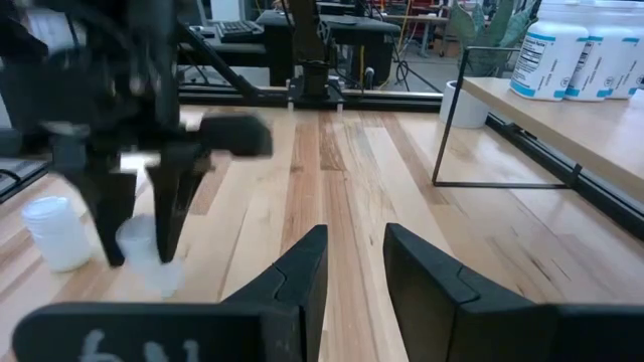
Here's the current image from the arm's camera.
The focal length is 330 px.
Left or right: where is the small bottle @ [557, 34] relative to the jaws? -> Right.
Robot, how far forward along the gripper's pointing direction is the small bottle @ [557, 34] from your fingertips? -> 212 millimeters.
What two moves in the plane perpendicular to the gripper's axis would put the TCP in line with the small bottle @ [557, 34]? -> 190 millimeters to the right, then 80 millimeters up.
